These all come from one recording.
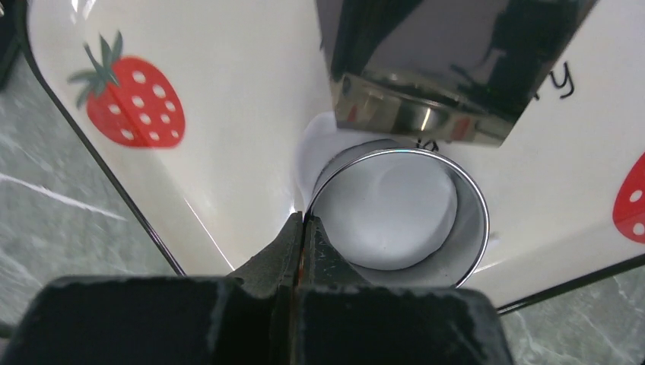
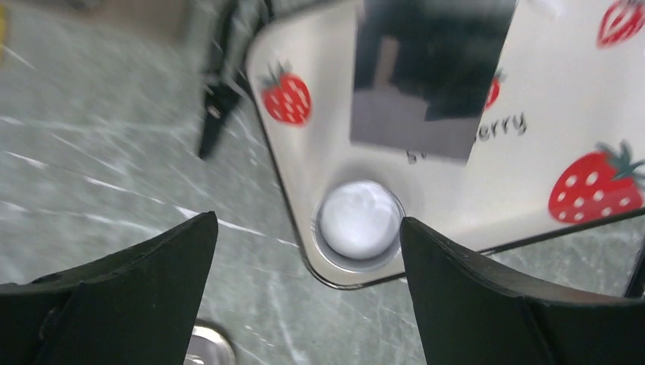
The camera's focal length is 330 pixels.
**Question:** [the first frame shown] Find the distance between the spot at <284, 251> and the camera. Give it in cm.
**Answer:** The depth is 9.8 cm.

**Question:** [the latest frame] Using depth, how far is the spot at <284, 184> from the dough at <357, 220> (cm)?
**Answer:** 8.1 cm or so.

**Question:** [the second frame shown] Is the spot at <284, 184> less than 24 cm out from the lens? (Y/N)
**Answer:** N

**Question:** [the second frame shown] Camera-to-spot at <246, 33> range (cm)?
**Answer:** I'd say 32.7 cm.

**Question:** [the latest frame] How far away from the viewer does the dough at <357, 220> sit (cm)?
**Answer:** Maybe 31.8 cm.

